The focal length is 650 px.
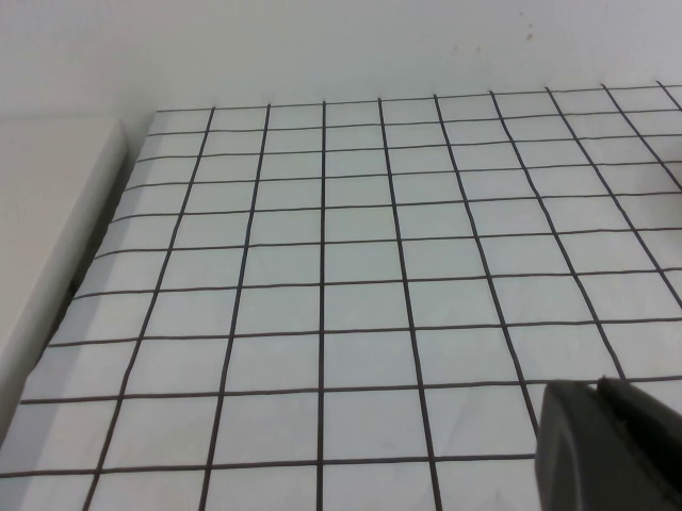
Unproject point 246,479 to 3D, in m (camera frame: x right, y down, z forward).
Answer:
(-0.049, 0.112, 0.333)

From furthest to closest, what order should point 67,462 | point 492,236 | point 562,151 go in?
1. point 562,151
2. point 492,236
3. point 67,462

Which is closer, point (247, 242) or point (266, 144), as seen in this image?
point (247, 242)

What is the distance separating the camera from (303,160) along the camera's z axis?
57.3 centimetres

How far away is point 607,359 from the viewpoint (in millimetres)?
390

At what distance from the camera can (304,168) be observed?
562 millimetres

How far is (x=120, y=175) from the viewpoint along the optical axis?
0.636m

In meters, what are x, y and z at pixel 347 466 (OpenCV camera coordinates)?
(0.002, 0.107, 0.338)

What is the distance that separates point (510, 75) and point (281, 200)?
0.285 meters

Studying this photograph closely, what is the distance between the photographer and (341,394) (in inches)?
14.65

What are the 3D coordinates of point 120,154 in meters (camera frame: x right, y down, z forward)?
(-0.212, -0.102, 0.622)

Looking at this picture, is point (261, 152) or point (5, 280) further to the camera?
point (261, 152)

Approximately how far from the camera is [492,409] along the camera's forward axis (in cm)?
36.2

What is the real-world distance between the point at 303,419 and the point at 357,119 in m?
0.352

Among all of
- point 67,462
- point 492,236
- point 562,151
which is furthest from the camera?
point 562,151

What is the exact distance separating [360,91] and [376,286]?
11.02 inches

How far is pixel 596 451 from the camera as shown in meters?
0.093

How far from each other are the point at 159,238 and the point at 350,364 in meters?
0.190

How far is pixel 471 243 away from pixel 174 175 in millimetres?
260

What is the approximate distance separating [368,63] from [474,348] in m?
0.342

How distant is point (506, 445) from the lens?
1.134ft

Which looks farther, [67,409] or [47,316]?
[47,316]

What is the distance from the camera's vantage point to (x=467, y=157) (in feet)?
1.869
